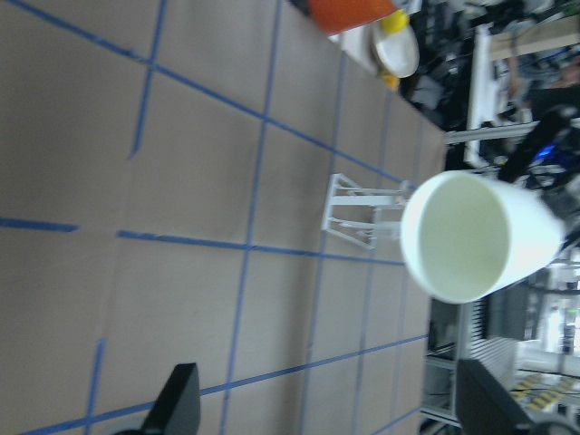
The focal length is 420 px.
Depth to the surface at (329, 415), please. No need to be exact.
around 99 cm

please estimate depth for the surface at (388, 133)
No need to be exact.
around 121 cm

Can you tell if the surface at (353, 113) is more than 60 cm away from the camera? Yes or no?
yes

